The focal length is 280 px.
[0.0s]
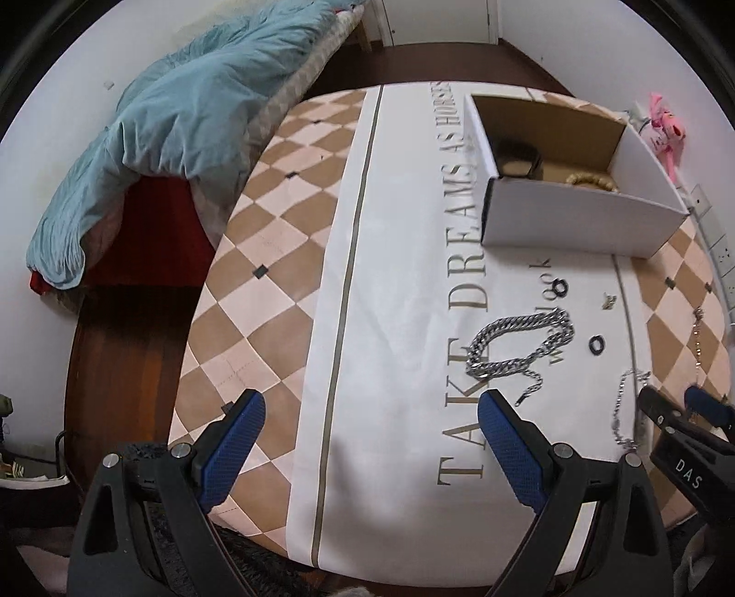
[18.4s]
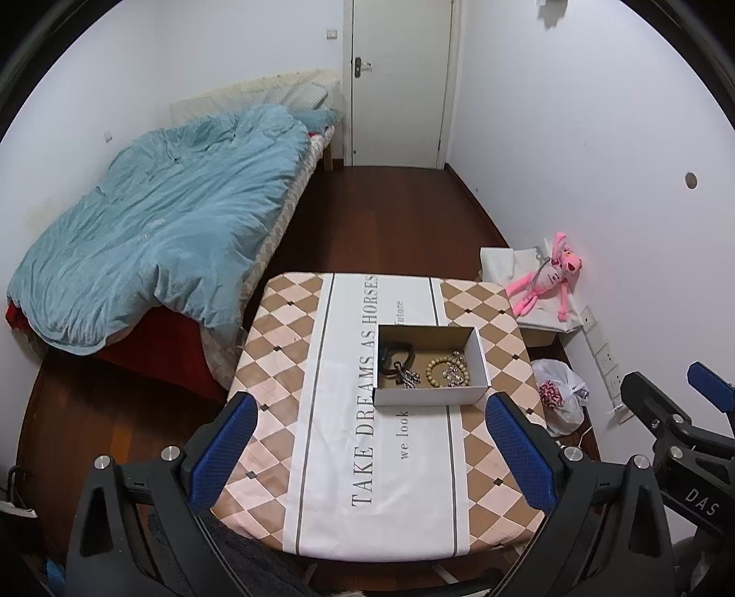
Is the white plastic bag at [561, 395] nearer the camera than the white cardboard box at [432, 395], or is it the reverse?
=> The white cardboard box
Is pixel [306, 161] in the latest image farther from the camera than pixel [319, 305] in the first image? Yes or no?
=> Yes
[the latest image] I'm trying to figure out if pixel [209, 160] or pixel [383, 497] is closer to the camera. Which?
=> Pixel [383, 497]
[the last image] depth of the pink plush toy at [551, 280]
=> 907 millimeters
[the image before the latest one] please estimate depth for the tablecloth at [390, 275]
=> 205 millimeters
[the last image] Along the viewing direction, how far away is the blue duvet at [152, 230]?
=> 649 millimeters
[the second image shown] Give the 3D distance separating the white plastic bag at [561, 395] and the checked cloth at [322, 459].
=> 748 millimeters
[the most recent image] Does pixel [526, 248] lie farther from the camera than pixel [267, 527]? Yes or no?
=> Yes
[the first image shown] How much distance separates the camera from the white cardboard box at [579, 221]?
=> 147 millimeters
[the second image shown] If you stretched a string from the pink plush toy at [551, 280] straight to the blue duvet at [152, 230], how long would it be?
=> 1391 millimeters
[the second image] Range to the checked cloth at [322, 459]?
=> 383 millimeters
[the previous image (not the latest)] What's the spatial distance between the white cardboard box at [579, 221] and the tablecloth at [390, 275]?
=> 146 millimeters
